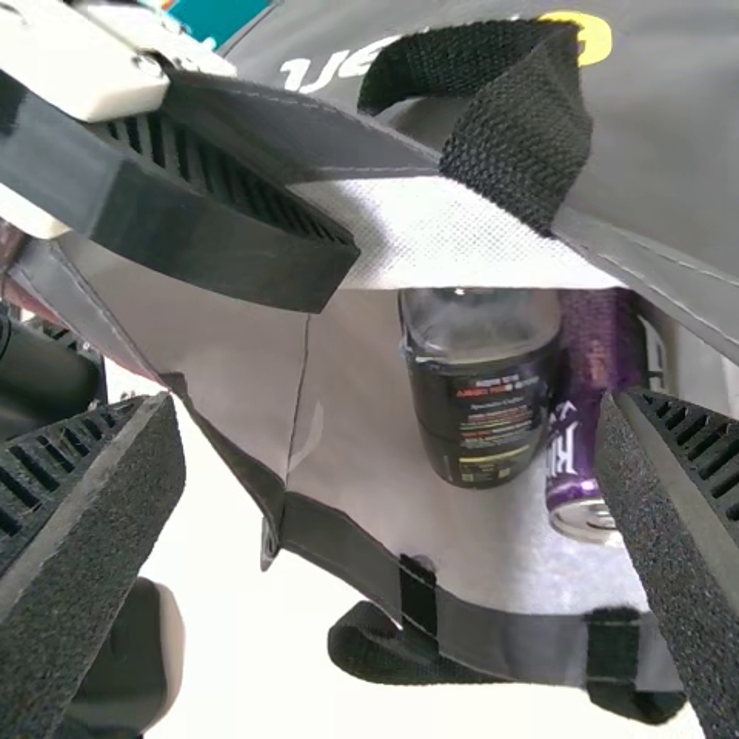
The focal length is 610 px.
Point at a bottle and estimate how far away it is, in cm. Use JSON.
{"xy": [482, 347], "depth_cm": 24.0}
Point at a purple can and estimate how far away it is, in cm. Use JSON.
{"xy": [605, 350], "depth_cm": 28.1}
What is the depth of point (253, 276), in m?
0.15
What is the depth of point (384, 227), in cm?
16.5
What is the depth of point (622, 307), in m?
0.30
